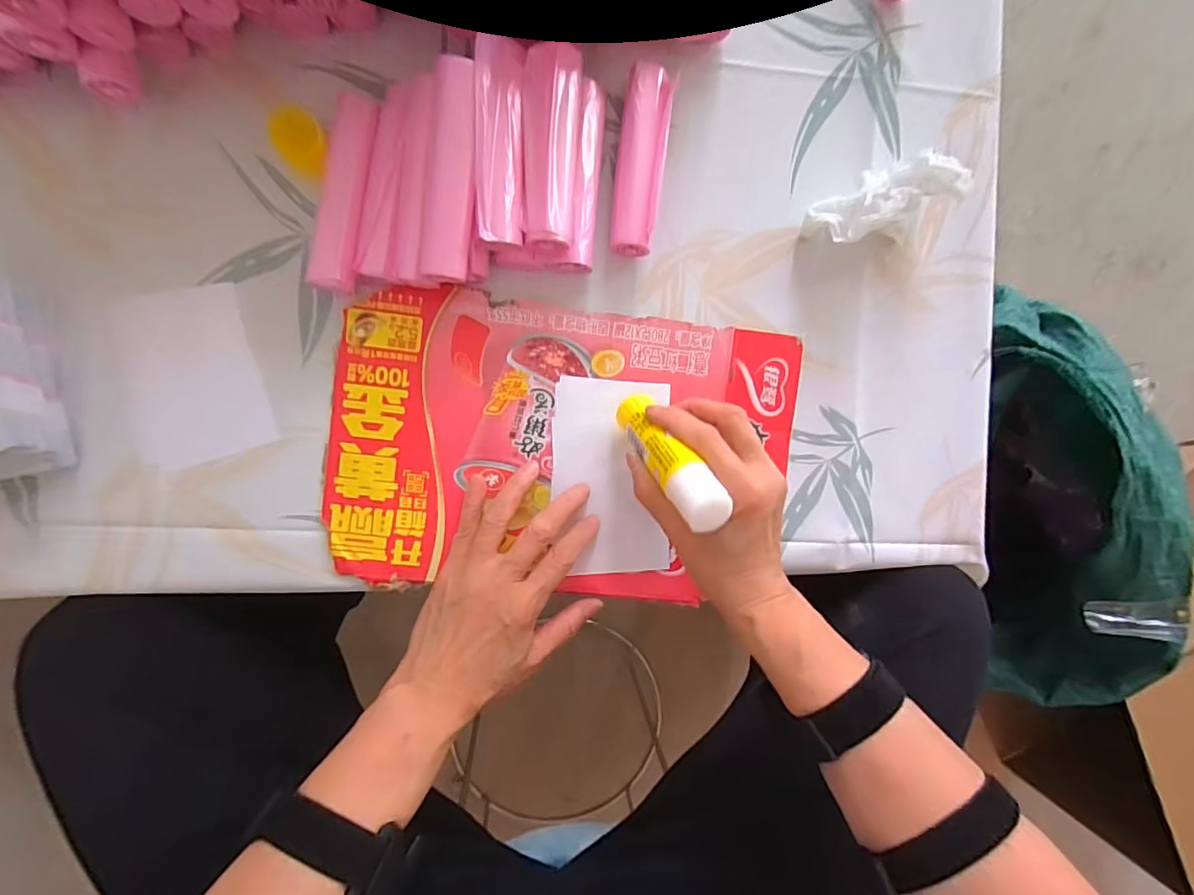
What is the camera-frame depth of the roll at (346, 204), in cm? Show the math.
Opposite edges: (355, 94), (329, 291)
Actual size across the view ≈ 12.9 cm
Size in the image = sqrt((355 - 329)^2 + (291 - 94)^2) = 199 px
Focal length ≈ 520 px
Depth = focal length * actual size / size in the image = 520 * 12.9 / 199 = 33.7 cm
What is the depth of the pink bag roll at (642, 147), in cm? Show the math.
Opposite edges: (654, 63), (628, 256)
Actual size across the view ≈ 13.4 cm
Size in the image = sqrt((654 - 628)^2 + (256 - 63)^2) = 195 px
Depth = focal length * actual size / size in the image = 520 * 13.4 / 195 = 35.7 cm
